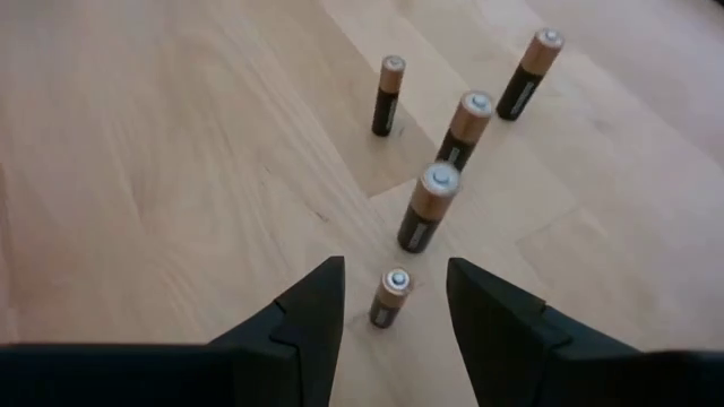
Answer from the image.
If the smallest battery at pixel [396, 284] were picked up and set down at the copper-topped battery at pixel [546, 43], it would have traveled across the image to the right.
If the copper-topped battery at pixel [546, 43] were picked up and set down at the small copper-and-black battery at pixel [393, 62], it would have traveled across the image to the left.
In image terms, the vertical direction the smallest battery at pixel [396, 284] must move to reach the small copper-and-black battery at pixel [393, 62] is up.
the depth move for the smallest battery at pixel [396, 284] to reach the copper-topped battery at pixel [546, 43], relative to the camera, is farther
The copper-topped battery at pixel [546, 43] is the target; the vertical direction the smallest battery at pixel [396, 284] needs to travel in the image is up.
